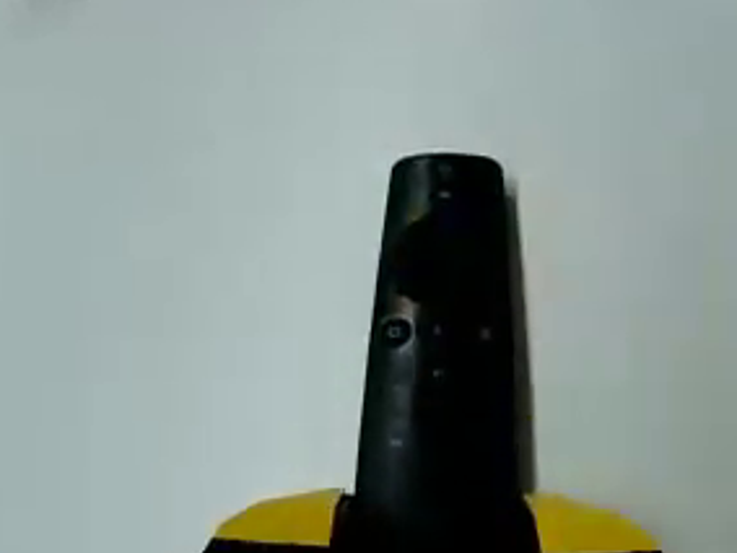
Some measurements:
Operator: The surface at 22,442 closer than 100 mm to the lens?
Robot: No.
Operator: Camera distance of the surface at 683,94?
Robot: Around 18.6 cm.
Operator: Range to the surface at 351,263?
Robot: Roughly 18.2 cm from the viewpoint.
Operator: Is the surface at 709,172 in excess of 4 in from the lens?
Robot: Yes.
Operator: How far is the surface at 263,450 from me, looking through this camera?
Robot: Estimated at 15.4 cm.
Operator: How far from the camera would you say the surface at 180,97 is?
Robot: Depth: 25.9 cm.
